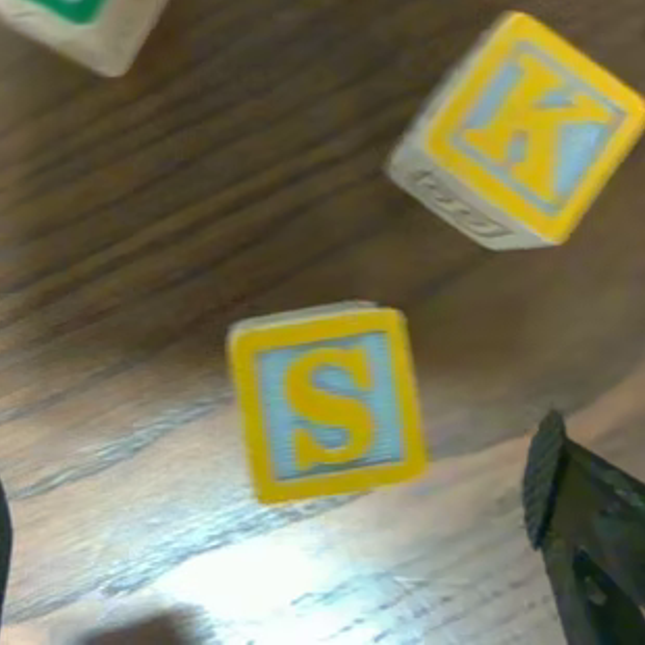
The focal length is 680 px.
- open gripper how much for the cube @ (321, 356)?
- 2.9 cm.
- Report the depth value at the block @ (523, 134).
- 11.5 cm.
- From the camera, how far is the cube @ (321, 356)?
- 11.4 cm.
